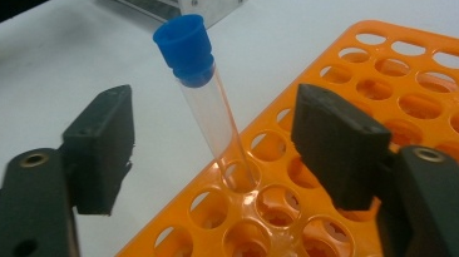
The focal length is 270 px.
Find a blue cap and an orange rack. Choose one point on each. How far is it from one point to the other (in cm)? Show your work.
Blue cap: pixel (192, 50), depth ~ 8.0 cm
Orange rack: pixel (405, 82), depth ~ 15.1 cm
Difference across the image ~ 11.9 cm
Depth difference = 15.1 - 8.0 = 7.1 cm
Total distance = sqrt(difference across the image**2 + depth difference**2) = sqrt(11.9**2 + 7.1**2) = 13.9 cm
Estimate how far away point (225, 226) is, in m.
0.120
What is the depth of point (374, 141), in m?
0.067
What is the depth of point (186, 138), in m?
0.220
